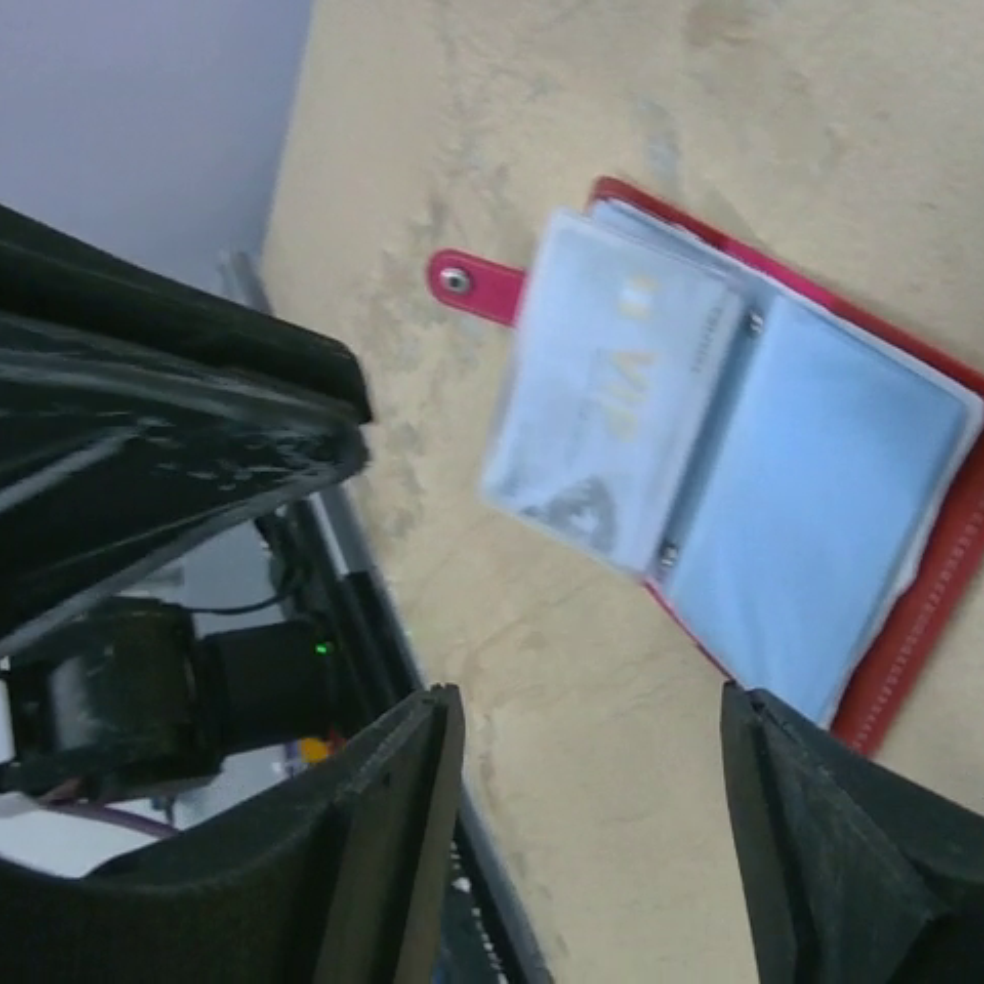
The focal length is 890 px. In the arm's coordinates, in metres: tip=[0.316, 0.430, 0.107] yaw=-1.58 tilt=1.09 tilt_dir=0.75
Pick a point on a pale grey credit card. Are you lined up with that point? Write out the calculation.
Pale grey credit card: pixel (634, 312)
Where the gripper would land if lowered straight down: (886, 598)
Error right in the picture: about -0.077 m
Error up in the picture: about 0.067 m
Picture right, in the arm's axes = (cos(yaw), sin(yaw)) = (cos(-1.58), sin(-1.58)) = (-0.009, -1.000)
Picture up, in the arm's axes = (-sin(yaw), cos(yaw)) = (1.000, -0.009)
Move = error right * picture right + error up * picture up = -0.077 * (-0.009, -1.000) + 0.067 * (1.000, -0.009) = (0.068, 0.076) m
Target = tip + move = (0.316, 0.430) + (0.068, 0.076) = (0.384, 0.506) m
Distance to move = sqrt(0.068^2 + 0.076^2) = 0.102 m
Lined up (within 0.02 m)? 0.102 >= 0.02, so no
